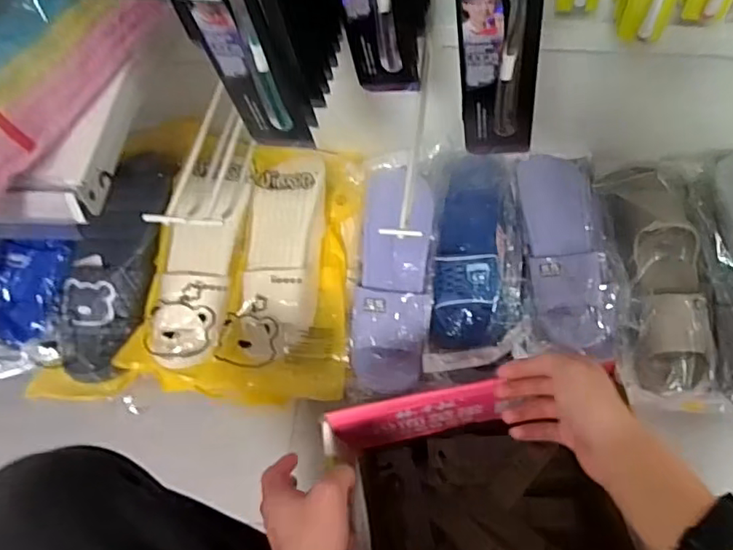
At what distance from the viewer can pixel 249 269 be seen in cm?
87.0

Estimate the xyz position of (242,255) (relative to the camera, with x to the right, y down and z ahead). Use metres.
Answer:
(-0.177, -0.030, 0.880)

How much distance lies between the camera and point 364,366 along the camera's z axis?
81.3 cm

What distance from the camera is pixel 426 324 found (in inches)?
32.02

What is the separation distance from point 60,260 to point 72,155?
417 mm

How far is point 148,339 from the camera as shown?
85.5 cm

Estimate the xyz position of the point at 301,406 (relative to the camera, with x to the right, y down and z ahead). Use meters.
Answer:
(-0.104, 0.224, 1.014)

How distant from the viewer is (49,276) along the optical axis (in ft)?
2.981

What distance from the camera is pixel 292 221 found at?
0.879m

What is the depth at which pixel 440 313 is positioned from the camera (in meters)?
0.807

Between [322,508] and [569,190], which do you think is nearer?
[322,508]

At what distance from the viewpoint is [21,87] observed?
501 mm

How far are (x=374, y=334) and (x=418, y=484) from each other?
24.6 centimetres

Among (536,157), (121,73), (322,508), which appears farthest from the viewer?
(536,157)

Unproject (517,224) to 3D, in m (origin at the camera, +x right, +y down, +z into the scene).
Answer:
(0.237, -0.078, 0.852)

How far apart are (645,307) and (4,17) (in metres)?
0.789

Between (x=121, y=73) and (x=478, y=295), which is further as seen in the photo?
(x=478, y=295)

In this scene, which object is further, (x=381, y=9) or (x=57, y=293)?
(x=57, y=293)

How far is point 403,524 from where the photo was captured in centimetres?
85.1

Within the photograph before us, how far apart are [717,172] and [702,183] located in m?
0.034

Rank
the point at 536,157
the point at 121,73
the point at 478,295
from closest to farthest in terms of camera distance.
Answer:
1. the point at 121,73
2. the point at 478,295
3. the point at 536,157

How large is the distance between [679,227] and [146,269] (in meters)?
0.793

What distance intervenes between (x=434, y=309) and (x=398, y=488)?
0.276m
